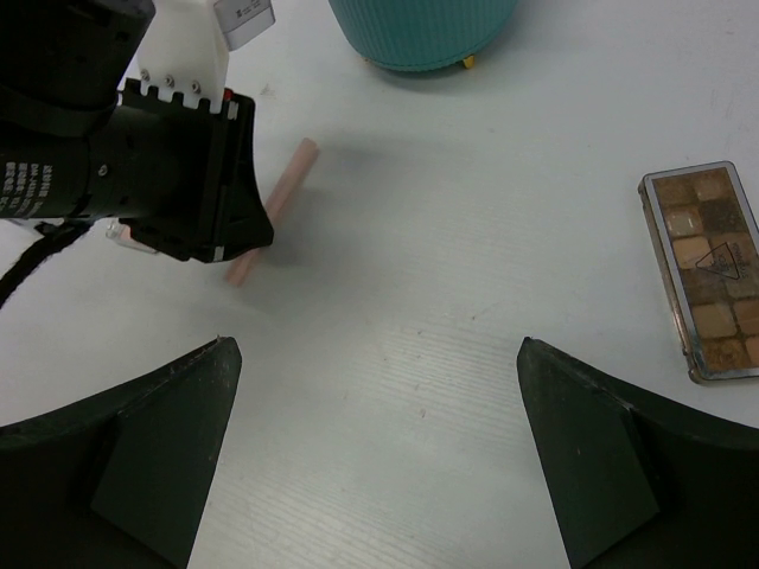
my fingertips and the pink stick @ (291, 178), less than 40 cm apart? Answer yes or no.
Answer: Yes.
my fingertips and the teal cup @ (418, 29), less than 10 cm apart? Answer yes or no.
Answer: No.
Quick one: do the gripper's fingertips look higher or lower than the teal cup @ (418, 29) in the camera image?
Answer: Lower.
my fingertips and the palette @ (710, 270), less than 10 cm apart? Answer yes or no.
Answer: No.
